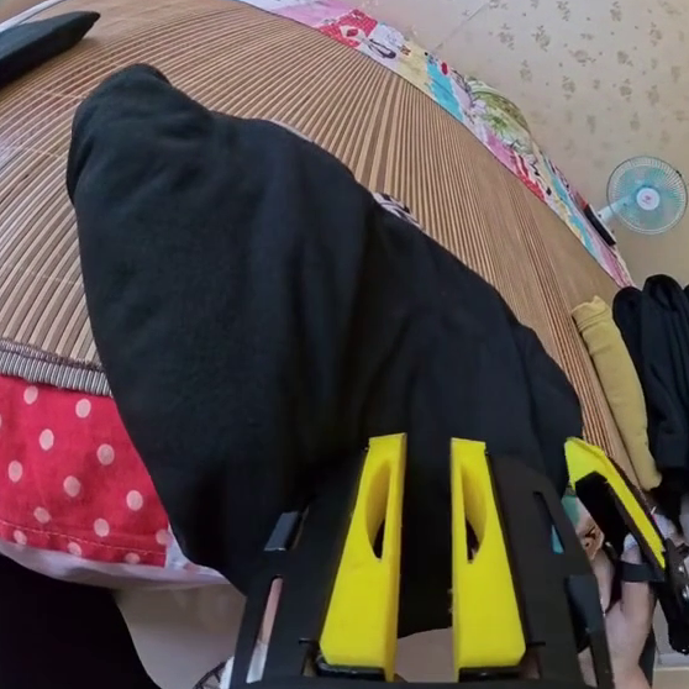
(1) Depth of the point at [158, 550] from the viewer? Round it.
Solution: roughly 14 centimeters
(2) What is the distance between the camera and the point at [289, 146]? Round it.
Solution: roughly 20 centimeters
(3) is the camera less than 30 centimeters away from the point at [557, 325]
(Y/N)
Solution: N
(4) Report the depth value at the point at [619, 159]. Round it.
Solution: roughly 135 centimeters
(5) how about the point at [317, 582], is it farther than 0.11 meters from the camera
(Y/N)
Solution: N
